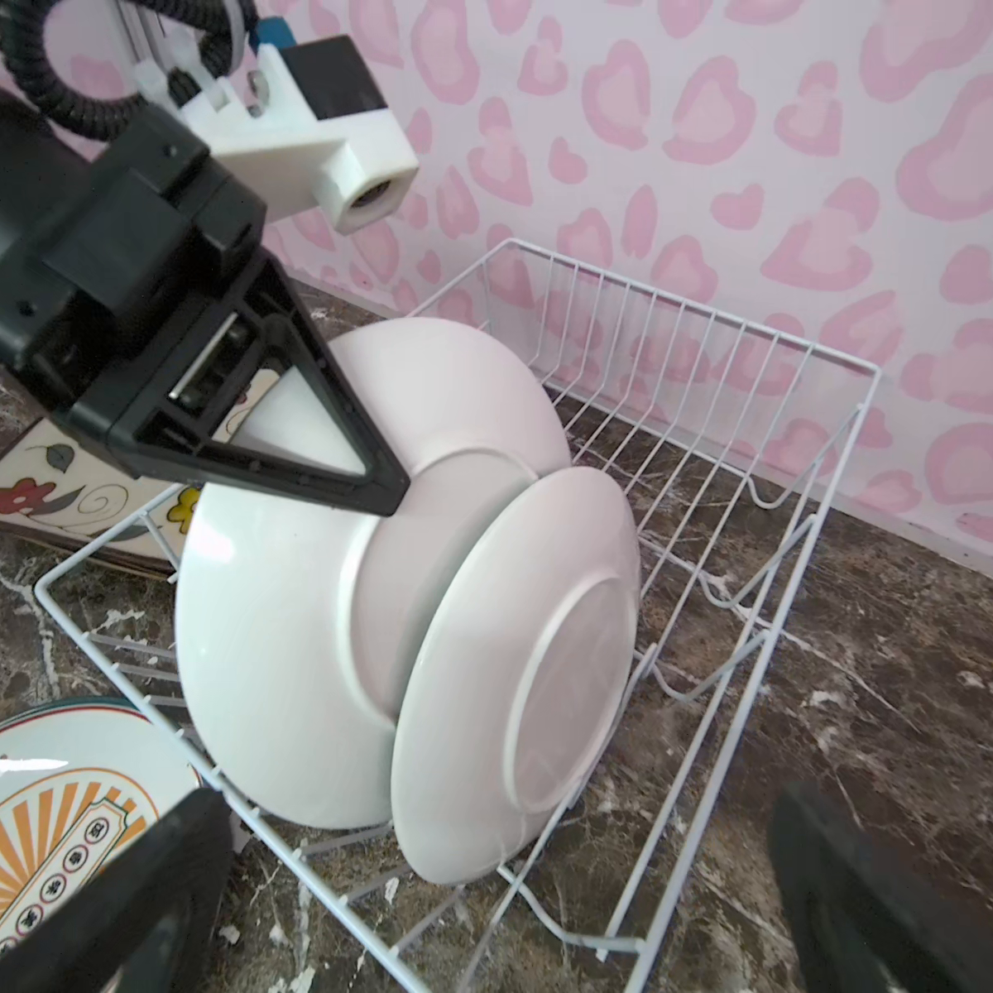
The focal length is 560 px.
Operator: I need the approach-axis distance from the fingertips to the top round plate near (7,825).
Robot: about 6in
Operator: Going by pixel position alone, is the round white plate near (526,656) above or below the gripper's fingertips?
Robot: above
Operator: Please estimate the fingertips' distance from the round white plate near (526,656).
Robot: about 5in
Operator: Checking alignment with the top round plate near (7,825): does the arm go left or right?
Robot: left
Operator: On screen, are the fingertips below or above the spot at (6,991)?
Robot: above
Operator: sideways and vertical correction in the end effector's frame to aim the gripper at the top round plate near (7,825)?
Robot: left: 11in, down: 8in
